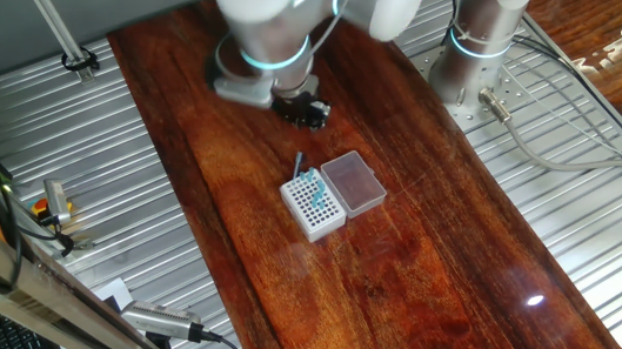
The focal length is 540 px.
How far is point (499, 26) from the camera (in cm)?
100.7
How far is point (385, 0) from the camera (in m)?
0.664
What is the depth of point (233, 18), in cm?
65.9
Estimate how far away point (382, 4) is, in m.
0.666
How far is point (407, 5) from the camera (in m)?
0.680
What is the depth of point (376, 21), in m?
0.681
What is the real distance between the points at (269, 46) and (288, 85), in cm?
11.3
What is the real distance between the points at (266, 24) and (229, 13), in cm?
4.5
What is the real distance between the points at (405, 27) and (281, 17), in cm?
16.7
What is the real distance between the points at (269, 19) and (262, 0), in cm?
3.6
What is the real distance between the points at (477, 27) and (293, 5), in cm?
48.1
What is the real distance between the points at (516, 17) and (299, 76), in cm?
45.6
